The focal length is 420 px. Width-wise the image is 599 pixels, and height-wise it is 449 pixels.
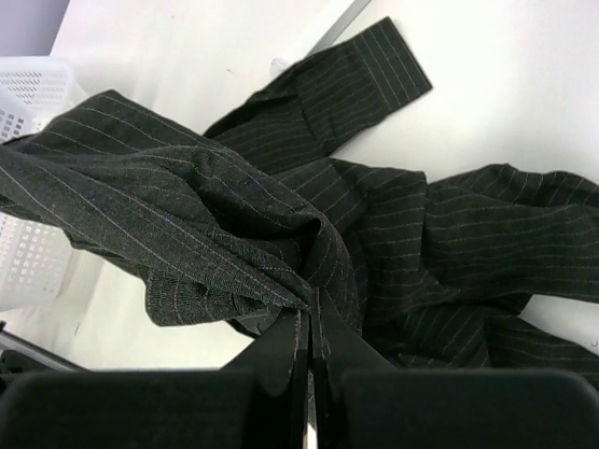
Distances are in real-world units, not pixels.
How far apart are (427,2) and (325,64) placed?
0.13 m

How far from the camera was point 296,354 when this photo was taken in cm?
8.6

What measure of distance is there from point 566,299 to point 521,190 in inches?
4.03

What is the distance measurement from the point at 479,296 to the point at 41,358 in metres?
0.56

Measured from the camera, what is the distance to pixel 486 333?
0.35 m

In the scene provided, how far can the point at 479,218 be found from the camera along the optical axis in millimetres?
342

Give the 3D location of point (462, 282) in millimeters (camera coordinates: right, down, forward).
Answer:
(142, 51, 360)

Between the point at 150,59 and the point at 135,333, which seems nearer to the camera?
the point at 135,333

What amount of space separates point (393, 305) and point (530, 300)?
4.74 inches

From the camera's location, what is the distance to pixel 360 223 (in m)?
0.37

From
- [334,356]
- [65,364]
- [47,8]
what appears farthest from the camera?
[47,8]

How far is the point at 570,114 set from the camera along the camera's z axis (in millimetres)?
383

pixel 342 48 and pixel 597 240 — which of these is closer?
pixel 597 240

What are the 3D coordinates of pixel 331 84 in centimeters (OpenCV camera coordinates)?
(3.7, -16.2, 49.4)

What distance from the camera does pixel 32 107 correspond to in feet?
2.31

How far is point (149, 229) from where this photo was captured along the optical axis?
14.1 centimetres

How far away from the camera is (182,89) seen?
0.60 m

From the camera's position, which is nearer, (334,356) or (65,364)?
(334,356)

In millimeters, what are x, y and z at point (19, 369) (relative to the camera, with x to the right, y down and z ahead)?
(-382, 199, 577)

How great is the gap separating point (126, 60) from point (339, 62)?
1.200 ft

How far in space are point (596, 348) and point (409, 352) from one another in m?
0.15

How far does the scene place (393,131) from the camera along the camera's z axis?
1.485 feet

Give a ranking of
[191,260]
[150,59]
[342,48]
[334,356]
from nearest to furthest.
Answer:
1. [334,356]
2. [191,260]
3. [342,48]
4. [150,59]
